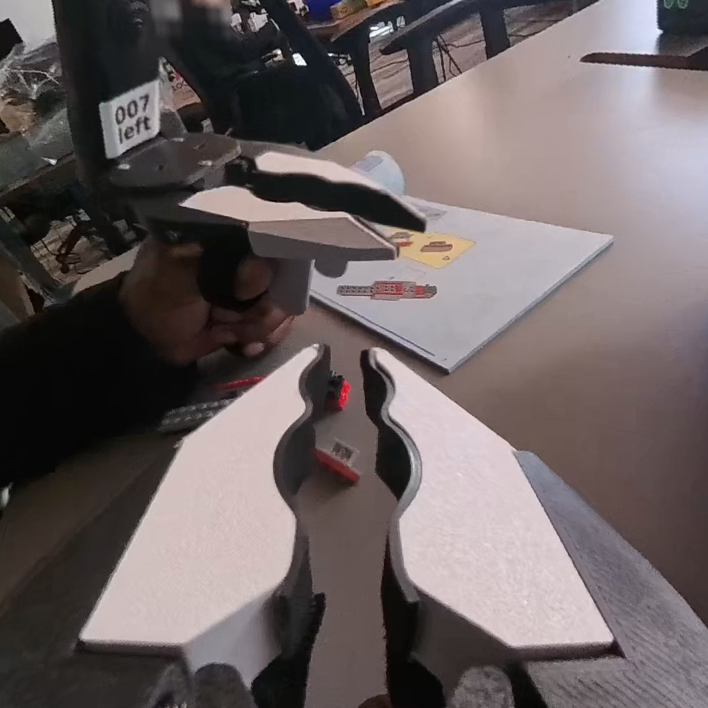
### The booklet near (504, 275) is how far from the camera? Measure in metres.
0.307 metres.

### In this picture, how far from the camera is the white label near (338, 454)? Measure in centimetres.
24.3 centimetres.

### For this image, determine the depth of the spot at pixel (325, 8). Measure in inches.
102.1 inches.

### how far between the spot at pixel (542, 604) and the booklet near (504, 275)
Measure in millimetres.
260 millimetres.

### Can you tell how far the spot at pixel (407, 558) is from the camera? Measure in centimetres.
7.3 centimetres.

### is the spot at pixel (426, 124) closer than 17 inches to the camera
No.

